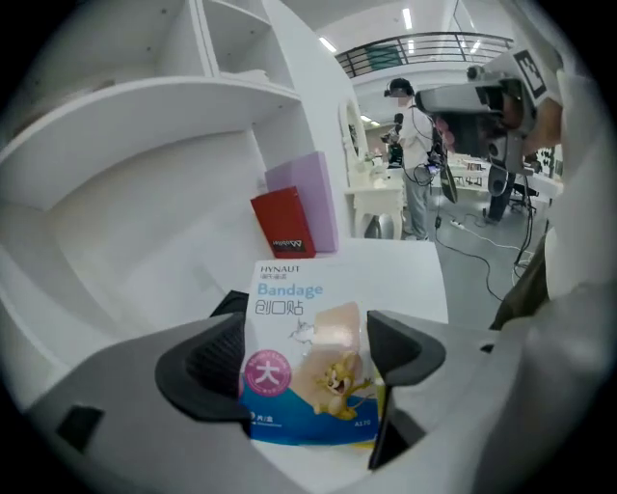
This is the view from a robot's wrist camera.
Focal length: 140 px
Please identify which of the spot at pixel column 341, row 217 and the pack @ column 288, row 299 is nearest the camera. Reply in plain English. Weighing the spot at pixel column 341, row 217 against the pack @ column 288, row 299 for camera distance, the nearer is the pack @ column 288, row 299.
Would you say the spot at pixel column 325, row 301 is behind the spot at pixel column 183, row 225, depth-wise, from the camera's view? No.
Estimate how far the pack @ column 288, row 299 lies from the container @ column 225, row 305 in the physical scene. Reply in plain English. In the real scene, the container @ column 225, row 305 and the pack @ column 288, row 299 are separated by 12.4 inches, point to point.
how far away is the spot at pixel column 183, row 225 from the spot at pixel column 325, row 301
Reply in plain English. The vector from the spot at pixel column 325, row 301 to the spot at pixel column 183, row 225 has a length of 17.7 inches.
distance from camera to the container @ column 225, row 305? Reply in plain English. Judging by eye, the container @ column 225, row 305 is 12.4 inches from the camera.
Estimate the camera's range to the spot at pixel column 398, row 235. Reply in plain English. The z-distance from the camera to the spot at pixel column 398, row 235 is 49.1 inches.
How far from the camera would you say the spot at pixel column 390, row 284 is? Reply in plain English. Measured from the camera, the spot at pixel column 390, row 284 is 13.4 inches away.
